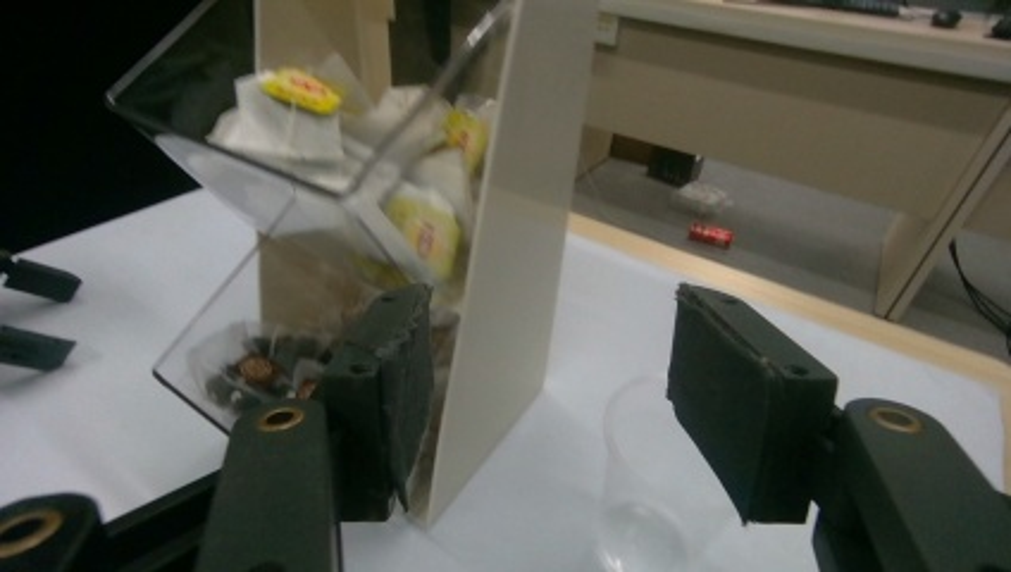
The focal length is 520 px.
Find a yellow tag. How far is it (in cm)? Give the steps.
Location: (296, 89)
Endpoints: (265, 76), (339, 103)
Size in the image = sqrt((339 - 265)^2 + (103 - 76)^2) = 79 px
True size ≈ 3.0 cm
Distance from the camera = focal length * true size / size in the image = 520 * 3.0 / 79 = 19.7 cm
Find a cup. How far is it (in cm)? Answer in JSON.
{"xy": [664, 501], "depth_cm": 19.3}
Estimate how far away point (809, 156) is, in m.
1.39
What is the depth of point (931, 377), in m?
0.39
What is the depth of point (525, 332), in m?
0.28
